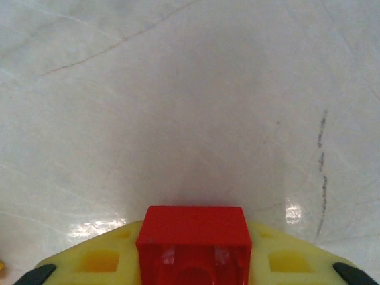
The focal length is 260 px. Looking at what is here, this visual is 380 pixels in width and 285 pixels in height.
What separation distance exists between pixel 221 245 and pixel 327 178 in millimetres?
44

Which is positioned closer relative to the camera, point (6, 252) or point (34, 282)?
point (34, 282)

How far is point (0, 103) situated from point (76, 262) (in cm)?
6.1

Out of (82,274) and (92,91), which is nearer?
(82,274)

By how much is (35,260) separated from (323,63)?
0.13 metres

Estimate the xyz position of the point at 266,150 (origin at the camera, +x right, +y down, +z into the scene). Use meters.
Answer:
(0.025, 0.003, 0.086)

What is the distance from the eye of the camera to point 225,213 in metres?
0.09

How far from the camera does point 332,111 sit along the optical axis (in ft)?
0.27

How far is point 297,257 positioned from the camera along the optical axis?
0.07 meters

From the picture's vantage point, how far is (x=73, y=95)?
86mm

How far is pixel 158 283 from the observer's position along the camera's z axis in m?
0.08

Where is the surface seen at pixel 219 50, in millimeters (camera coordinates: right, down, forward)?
(9, -28, 79)

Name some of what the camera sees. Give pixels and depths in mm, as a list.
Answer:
- red lego (193,234): 75 mm

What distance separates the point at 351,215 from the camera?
0.09m

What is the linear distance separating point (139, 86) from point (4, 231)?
8.3cm

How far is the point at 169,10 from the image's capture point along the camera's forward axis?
7.6cm

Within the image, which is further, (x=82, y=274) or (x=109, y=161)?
(x=109, y=161)

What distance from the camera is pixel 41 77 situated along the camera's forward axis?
85mm
